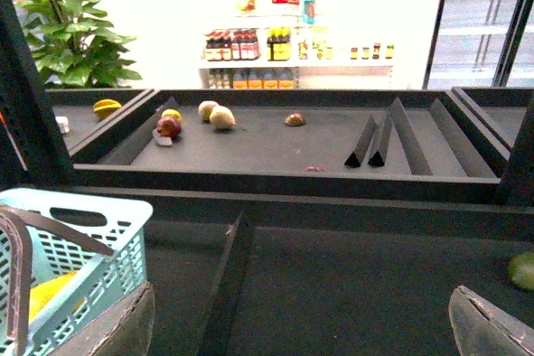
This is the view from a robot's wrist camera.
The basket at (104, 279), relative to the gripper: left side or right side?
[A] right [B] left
[B] left
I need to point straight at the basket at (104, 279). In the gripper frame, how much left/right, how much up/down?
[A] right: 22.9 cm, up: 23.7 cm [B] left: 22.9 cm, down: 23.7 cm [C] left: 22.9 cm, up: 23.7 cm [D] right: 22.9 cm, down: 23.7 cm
[B] left: 22.9 cm, down: 23.7 cm
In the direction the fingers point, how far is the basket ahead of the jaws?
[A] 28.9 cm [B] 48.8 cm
[A] 28.9 cm
